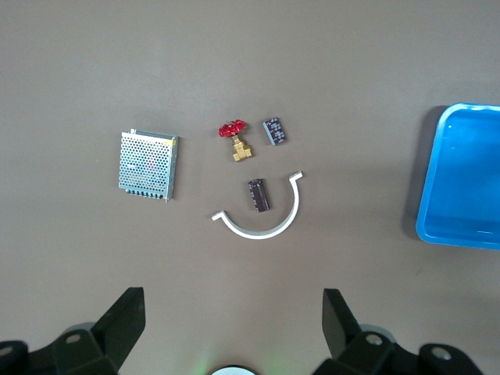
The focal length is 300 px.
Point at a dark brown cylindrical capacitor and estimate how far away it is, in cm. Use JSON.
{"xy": [255, 185], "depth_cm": 59.0}
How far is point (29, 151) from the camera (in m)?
0.627
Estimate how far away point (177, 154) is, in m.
0.610
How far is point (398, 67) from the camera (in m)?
0.552
